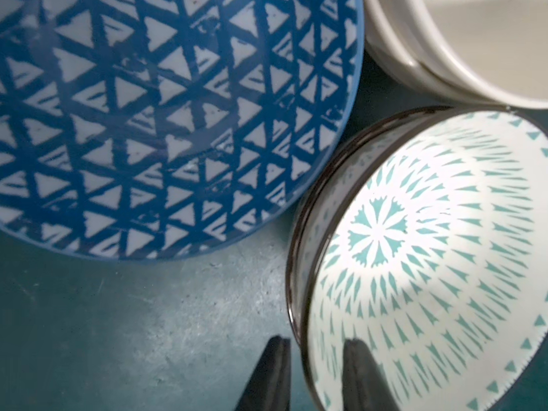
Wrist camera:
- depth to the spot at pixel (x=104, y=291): 17.1 cm.
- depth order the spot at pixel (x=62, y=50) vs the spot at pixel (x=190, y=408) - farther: The spot at pixel (x=190, y=408).
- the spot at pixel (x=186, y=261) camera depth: 17.2 cm.
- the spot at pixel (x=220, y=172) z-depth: 12.8 cm.
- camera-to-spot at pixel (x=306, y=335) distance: 10.4 cm.
